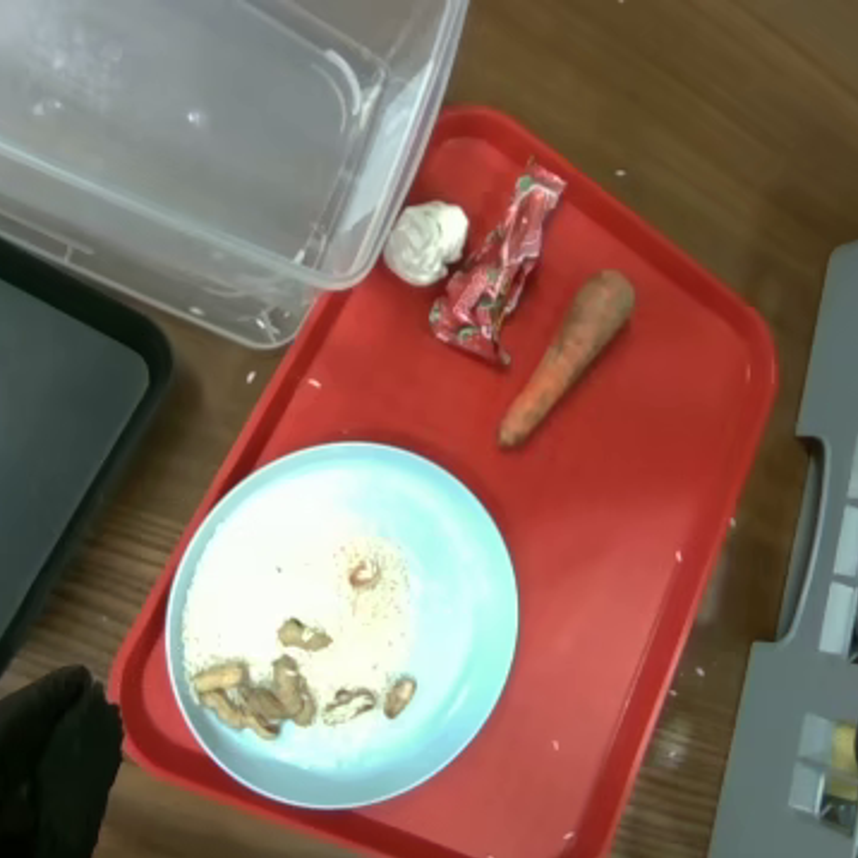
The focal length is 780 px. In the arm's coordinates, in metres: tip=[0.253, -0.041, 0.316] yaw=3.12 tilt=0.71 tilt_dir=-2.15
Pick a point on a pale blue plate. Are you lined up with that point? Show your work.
Pale blue plate: pixel (346, 480)
Where the gripper would land if lowered vertically: (218, 575)
Offset right in the picture ≈ 0.062 m
Offset up in the picture ≈ 0.050 m
Picture right, in the arm's axes = (cos(yaw), sin(yaw)) = (cos(3.12), sin(3.12)) = (-1.000, 0.022)
Picture up, in the arm's axes = (-sin(yaw), cos(yaw)) = (-0.022, -1.000)
Move = offset right · picture right + offset up · picture up = 0.062 · (-1.000, 0.022) + 0.050 · (-0.022, -1.000) = (-0.063, -0.049) m
Target = tip + move = (0.253, -0.041) + (-0.063, -0.049) = (0.190, -0.090) m
Distance to move = √((-0.063)² + (-0.049)²) = 0.080 m
Lined up (within 0.02 m)? 0.080 ≥ 0.02, so no
